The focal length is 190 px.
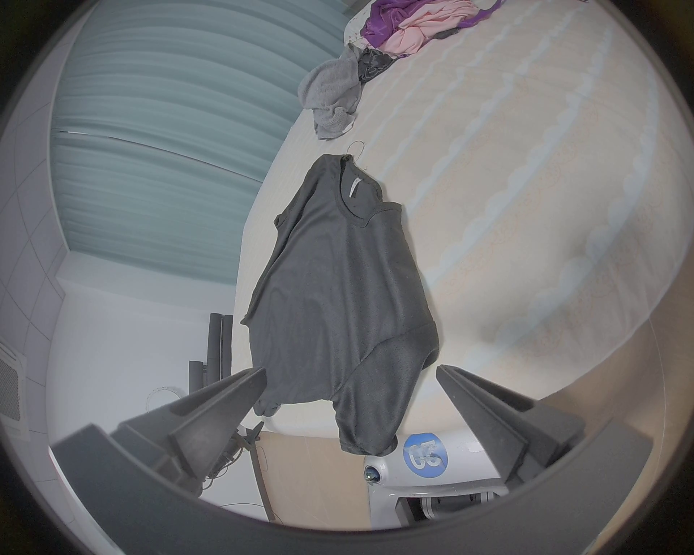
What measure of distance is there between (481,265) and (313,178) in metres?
0.365

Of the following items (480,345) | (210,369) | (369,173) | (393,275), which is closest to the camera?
(480,345)

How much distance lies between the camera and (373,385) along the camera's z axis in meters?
0.167

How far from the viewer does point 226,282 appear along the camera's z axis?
241.1cm

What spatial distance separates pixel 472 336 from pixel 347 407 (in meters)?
0.155

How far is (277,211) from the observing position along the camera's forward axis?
0.613 m

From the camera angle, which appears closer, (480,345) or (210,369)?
(480,345)

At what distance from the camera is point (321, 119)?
1.088ft

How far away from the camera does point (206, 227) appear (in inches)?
65.09

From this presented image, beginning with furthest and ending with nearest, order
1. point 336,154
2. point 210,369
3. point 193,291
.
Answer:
point 193,291 > point 210,369 > point 336,154

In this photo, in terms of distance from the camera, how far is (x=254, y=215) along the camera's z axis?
3.561 ft

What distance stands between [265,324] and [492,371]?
0.478m

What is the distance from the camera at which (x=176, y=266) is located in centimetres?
187.4

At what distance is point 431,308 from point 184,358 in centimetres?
260.7

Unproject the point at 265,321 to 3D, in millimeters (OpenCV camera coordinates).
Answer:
(-216, 117, 470)

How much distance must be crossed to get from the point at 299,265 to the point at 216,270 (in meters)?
2.440

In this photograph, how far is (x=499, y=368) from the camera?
0.331ft

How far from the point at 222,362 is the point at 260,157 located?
2.183 meters

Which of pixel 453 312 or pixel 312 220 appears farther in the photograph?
pixel 312 220

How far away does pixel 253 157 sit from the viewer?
1.285 metres

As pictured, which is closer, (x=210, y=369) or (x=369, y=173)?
(x=369, y=173)

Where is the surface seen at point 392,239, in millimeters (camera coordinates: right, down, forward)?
(46, -39, 185)

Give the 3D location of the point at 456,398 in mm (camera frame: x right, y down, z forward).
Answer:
(49, 54, 68)
